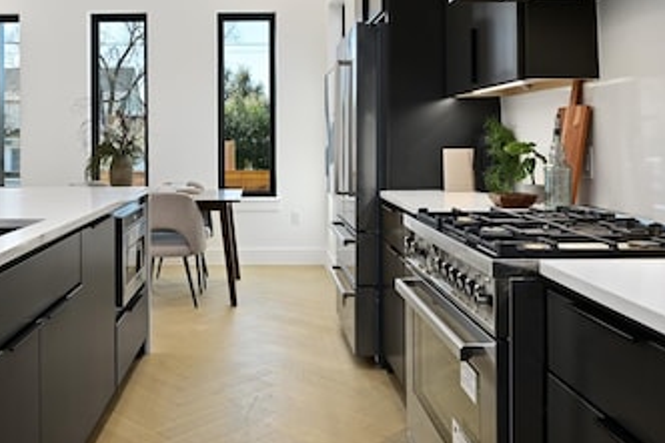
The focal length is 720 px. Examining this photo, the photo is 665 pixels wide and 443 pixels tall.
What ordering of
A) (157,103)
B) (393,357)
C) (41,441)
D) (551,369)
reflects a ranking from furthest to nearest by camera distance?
(157,103), (393,357), (41,441), (551,369)

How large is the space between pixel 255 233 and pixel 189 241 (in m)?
1.81

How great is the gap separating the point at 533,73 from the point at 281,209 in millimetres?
4177

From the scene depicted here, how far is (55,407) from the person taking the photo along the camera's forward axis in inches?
79.6

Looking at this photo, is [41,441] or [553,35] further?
[553,35]

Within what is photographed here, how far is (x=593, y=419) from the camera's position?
1.37 meters

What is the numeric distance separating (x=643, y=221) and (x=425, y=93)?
145cm

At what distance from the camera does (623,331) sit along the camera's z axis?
1249 mm

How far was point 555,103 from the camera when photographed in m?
2.97

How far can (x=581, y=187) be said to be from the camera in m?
2.75

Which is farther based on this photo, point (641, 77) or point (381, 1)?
point (381, 1)

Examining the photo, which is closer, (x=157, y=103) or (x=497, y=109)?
(x=497, y=109)

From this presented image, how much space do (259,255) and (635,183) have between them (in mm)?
4496

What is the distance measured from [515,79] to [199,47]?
4.30 meters

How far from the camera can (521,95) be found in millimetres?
3303

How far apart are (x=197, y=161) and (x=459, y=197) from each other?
12.3 ft

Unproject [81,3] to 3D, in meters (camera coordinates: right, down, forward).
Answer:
(-2.28, -1.98, 6.21)

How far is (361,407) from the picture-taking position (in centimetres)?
311

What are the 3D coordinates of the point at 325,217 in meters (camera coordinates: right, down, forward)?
(-0.07, -0.05, 6.55)

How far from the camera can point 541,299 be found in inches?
62.0

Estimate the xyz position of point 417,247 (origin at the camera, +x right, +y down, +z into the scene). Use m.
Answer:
(0.27, 0.08, 2.45)

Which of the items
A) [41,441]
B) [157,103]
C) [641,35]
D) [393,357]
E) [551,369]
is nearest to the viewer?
[551,369]

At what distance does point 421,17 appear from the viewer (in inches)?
135
